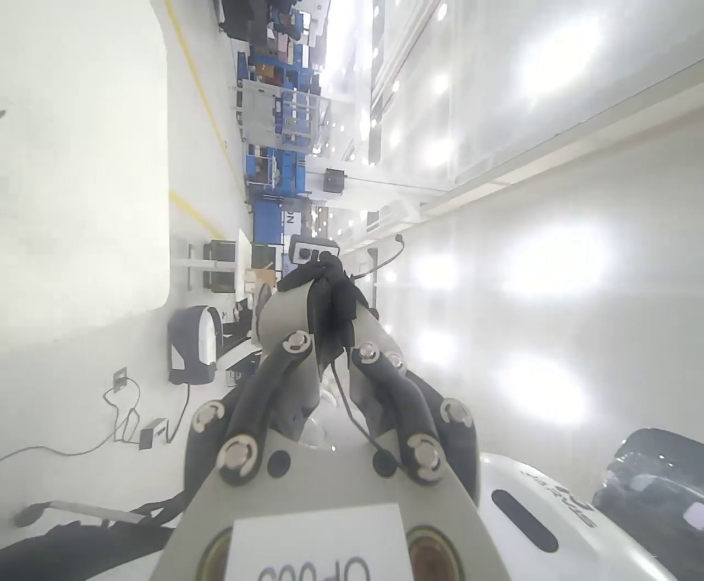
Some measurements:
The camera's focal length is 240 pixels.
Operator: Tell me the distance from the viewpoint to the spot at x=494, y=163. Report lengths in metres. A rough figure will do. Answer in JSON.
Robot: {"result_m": 4.2}
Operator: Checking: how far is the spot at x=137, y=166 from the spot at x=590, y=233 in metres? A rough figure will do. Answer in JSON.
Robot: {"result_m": 4.6}
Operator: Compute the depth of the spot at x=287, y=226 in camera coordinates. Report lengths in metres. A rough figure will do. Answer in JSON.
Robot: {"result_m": 6.2}
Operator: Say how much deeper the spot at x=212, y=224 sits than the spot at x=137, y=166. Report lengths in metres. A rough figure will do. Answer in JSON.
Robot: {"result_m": 2.8}
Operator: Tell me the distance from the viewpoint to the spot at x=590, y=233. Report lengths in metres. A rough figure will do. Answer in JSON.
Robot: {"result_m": 3.2}
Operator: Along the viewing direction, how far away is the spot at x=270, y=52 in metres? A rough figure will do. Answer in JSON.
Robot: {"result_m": 4.5}
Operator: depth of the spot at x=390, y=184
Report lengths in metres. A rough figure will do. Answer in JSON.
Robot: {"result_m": 5.7}
